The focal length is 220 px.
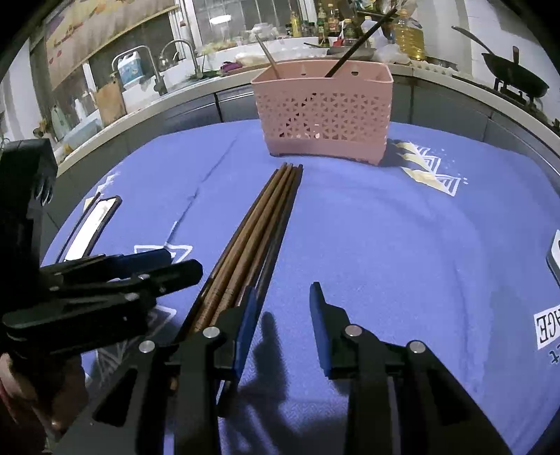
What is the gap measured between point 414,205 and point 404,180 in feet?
0.138

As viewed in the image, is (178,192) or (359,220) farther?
(178,192)

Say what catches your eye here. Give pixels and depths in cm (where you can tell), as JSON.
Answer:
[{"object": "pink perforated basket", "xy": [322, 115], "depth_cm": 22.0}, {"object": "phone", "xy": [92, 223]}]

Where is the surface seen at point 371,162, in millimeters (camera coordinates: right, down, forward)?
(111, -81, 241)

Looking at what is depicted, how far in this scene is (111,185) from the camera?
357mm

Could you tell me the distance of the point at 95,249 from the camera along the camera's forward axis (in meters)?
0.220

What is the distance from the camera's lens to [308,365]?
0.362 feet

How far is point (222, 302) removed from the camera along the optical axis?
135 millimetres

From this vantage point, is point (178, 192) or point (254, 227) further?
point (178, 192)

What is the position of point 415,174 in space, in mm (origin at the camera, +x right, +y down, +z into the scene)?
(162, -66, 216)

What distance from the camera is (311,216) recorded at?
0.192 metres

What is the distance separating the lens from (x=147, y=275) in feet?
0.354

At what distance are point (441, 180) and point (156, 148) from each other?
578mm

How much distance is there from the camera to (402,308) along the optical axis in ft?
0.399

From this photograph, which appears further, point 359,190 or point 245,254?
point 359,190

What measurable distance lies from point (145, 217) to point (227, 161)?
138 mm

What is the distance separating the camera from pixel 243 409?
3.71 inches

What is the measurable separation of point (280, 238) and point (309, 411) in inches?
5.20
